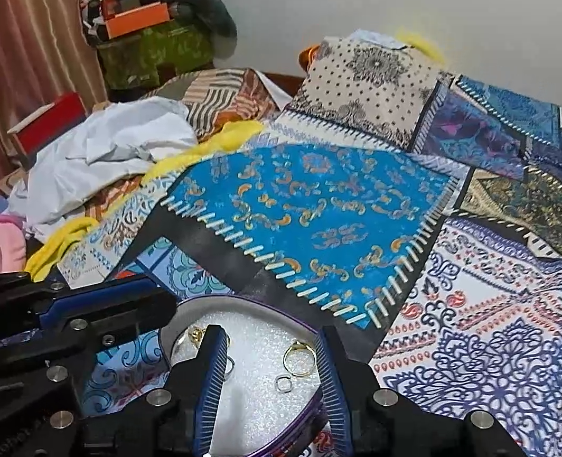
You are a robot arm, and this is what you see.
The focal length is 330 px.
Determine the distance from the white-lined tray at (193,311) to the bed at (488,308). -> 20.4 cm
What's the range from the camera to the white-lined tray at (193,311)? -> 18.6 cm
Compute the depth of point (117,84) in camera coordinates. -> 144.2 cm
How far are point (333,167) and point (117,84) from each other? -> 160.2 cm
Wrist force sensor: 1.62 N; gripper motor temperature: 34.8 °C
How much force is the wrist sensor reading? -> 1.62 N
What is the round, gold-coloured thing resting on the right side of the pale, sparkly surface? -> It looks like a ring.
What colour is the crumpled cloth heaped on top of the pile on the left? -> The crumpled cloth is white.
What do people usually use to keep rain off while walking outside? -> An umbrella
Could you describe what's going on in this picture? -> A black gripper is positioned over a round container with a pale, sparkly inside that holds a few pieces of jewellery. Behind it is a surface covered with boldly patterned patchwork fabric, with a pile of cloth and clothes to the left. A plain pale wall and a curtain are in the background.
